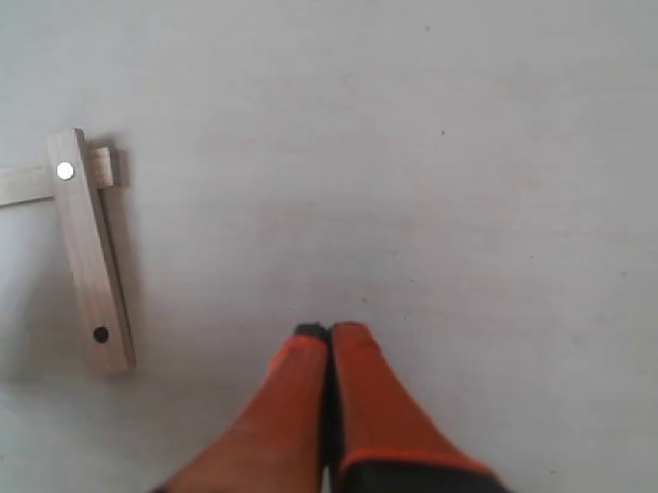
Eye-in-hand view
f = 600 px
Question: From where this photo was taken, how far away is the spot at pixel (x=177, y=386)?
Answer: Around 27.1 centimetres.

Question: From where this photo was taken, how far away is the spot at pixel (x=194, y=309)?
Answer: Looks like 27.0 centimetres.

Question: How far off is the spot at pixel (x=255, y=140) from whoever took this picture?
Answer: Looks like 26.5 centimetres.

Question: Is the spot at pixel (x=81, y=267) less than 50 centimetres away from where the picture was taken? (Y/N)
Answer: Y

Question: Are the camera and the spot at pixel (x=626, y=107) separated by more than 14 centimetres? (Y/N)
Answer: Y

